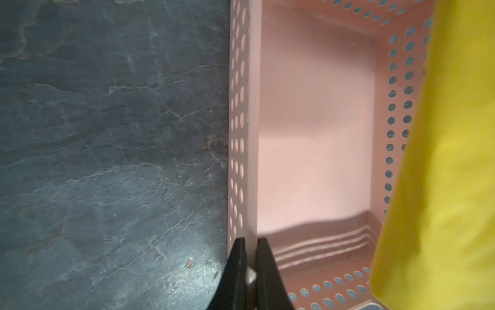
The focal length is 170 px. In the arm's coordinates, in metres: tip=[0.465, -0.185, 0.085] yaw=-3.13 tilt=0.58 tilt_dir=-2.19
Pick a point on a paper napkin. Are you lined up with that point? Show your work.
Paper napkin: at (442, 188)
Going straight down, the gripper lands at: (221, 208)
Gap right in the image ≈ 0.050 m
Gap up in the image ≈ 0.038 m
Image right, in the arm's axes = (cos(yaw), sin(yaw)) = (cos(-3.13), sin(-3.13)) = (-1.000, -0.012)
Image up, in the arm's axes = (-sin(yaw), cos(yaw)) = (0.012, -1.000)
Move = gap right × image right + gap up × image up = 0.050 × (-1.000, -0.012) + 0.038 × (0.012, -1.000) = (-0.050, -0.039) m
Goal = tip + move = (0.465, -0.185) + (-0.050, -0.039) = (0.415, -0.224) m
Length of the move = √((-0.050)² + (-0.039)²) = 0.063 m
Lined up (within 0.02 m)? 0.063 ≥ 0.02, so no
